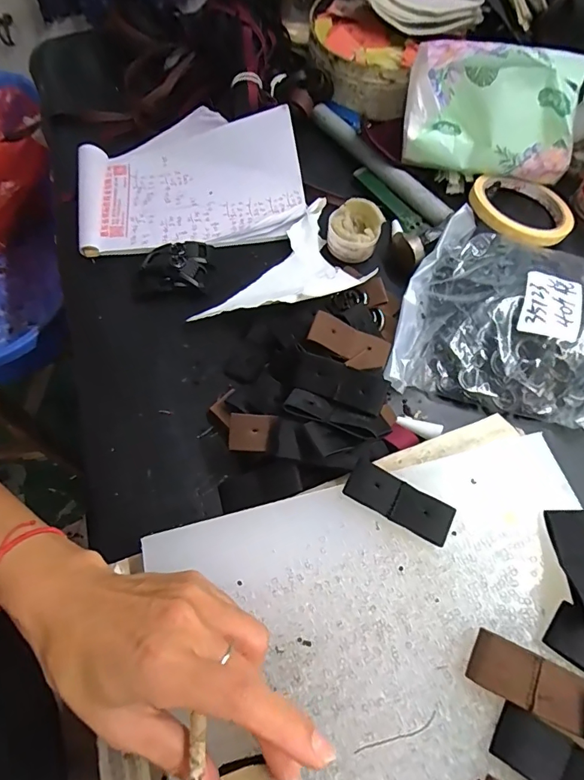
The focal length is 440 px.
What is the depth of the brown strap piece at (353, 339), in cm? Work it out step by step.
Endpoints: (310, 326), (386, 361)
Physical size ~ 6.3 cm
Size in pixels = sqrt((386 - 310)**2 + (361 - 326)**2) = 84 px
Distance from the camera = focal length * physical size / size in pixels = 440 * 6.3 / 84 = 33.0 cm
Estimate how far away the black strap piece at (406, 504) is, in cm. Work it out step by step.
Endpoints: (349, 474), (449, 530)
Physical size ~ 6.9 cm
Size in pixels = sqrt((449 - 349)**2 + (530 - 474)**2) = 115 px
Distance from the camera = focal length * physical size / size in pixels = 440 * 6.9 / 115 = 26.4 cm
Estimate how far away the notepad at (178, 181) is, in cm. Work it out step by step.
Endpoints: (78, 187), (300, 169)
Physical size ~ 21.9 cm
Size in pixels = sqrt((300 - 78)**2 + (187 - 169)**2) = 223 px
Distance from the camera = focal length * physical size / size in pixels = 440 * 21.9 / 223 = 43.2 cm
